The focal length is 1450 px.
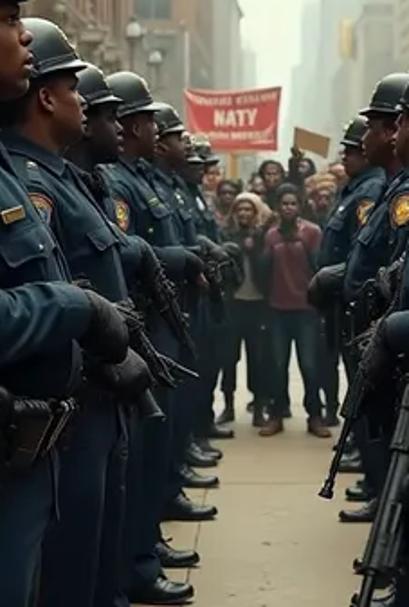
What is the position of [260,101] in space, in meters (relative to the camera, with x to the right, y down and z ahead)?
(0.83, -3.00, 21.46)

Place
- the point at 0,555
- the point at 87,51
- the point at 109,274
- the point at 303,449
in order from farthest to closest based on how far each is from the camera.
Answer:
the point at 87,51 → the point at 303,449 → the point at 109,274 → the point at 0,555

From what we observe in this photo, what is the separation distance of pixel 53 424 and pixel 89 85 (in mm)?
3129

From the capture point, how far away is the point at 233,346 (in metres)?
12.7

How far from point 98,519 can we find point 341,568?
135 inches

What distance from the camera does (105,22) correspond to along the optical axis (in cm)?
4765

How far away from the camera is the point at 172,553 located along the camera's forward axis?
302 inches

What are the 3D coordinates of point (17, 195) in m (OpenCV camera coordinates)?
(-0.43, -0.25, 3.34)

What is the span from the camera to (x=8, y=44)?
11.2 feet

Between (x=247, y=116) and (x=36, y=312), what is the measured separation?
61.3 feet

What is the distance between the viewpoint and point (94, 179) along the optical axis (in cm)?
534

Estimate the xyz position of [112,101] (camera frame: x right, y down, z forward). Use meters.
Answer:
(-0.38, -0.84, 6.05)

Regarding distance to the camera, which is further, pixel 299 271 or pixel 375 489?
pixel 299 271

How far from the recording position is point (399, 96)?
759 cm

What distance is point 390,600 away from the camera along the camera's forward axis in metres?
6.47

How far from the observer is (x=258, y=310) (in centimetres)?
1264

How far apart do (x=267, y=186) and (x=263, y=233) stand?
180cm

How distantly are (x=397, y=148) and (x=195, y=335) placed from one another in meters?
3.72

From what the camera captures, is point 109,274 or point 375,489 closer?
point 109,274

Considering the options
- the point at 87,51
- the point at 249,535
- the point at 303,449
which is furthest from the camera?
the point at 87,51

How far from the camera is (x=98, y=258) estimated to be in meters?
4.71

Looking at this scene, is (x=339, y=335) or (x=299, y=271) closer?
(x=339, y=335)

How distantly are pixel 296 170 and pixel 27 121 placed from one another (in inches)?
403
